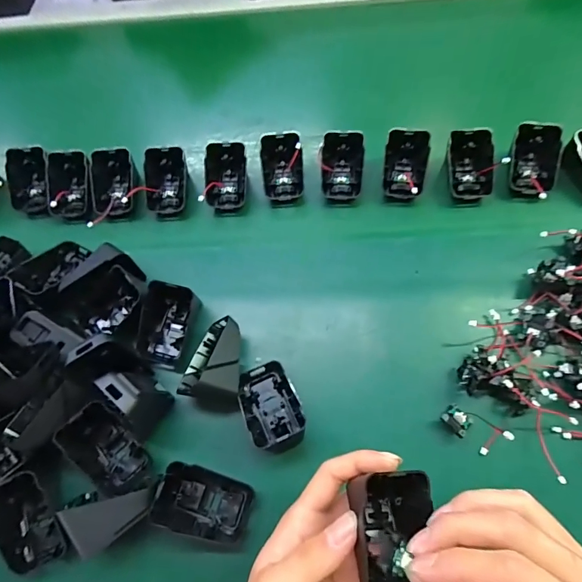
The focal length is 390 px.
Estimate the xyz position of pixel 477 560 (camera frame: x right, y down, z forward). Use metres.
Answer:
(0.087, 0.126, 0.183)

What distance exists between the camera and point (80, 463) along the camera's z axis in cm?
30.0

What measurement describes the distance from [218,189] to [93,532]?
1.038 feet

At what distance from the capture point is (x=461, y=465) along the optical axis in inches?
12.10

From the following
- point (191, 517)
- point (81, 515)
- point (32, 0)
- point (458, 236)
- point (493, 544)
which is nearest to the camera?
point (493, 544)

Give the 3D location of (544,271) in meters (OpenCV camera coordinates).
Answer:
(0.217, -0.017, 0.336)

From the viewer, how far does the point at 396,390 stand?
0.336 m

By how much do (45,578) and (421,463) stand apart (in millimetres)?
298

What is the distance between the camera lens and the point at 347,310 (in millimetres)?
360

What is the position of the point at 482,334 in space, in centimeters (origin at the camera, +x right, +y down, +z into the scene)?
(16.7, 3.8, 34.2)

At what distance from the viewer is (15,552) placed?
0.287 meters

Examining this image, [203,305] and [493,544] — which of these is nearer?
[493,544]

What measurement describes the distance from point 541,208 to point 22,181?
554 mm

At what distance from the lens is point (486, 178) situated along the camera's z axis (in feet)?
1.297

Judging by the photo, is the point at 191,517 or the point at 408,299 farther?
the point at 408,299

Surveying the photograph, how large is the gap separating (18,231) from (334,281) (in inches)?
14.26

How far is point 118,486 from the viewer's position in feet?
1.021

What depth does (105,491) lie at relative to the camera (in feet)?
1.013

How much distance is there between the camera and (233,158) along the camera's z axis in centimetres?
41.4

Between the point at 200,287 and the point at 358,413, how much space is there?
18.6 cm

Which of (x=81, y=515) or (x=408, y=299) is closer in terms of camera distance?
(x=81, y=515)

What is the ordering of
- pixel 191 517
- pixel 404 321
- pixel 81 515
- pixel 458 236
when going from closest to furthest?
pixel 81 515
pixel 191 517
pixel 404 321
pixel 458 236

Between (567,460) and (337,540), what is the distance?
0.205 meters
